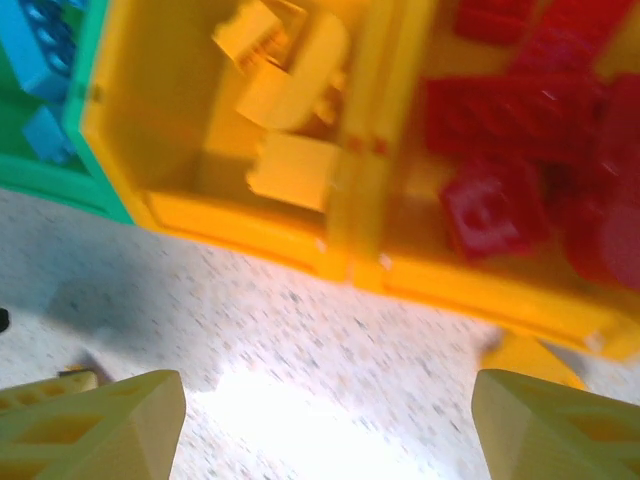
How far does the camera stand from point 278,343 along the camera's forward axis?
22.7 cm

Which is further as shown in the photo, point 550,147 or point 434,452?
point 434,452

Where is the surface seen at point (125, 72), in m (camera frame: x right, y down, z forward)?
(-0.084, -0.073, 0.166)

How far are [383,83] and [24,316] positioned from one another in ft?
0.945

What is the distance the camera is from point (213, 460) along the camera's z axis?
23.5 cm

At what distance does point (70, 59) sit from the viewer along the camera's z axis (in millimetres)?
207

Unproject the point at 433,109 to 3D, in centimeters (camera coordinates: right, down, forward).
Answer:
(5.0, -6.0, 17.5)

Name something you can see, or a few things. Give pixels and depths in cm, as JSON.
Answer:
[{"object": "end bin", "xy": [521, 289], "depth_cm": 15.3}]

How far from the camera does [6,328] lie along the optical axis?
9.79 inches

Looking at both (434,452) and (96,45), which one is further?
(434,452)

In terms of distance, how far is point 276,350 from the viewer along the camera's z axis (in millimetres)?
227

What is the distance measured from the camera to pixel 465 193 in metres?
0.151

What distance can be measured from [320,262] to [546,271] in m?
0.104

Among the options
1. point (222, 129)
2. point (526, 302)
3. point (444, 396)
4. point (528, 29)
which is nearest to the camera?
point (526, 302)

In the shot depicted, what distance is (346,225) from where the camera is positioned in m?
0.148

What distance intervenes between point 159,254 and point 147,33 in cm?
12.8

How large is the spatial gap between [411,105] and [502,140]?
52mm

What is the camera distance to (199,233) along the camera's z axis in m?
0.199
